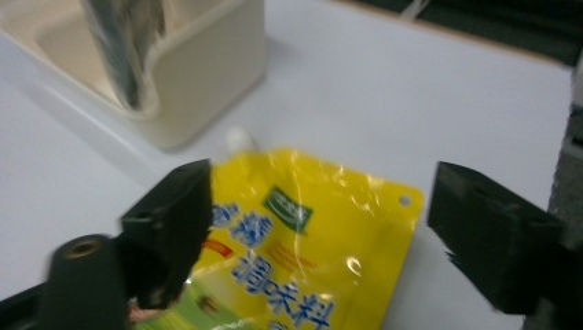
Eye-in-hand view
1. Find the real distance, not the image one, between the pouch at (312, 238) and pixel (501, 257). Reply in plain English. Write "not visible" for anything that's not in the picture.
Looks like 11.7 cm.
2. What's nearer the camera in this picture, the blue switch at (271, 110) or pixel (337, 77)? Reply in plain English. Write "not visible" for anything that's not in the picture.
not visible
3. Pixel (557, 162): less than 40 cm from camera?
yes
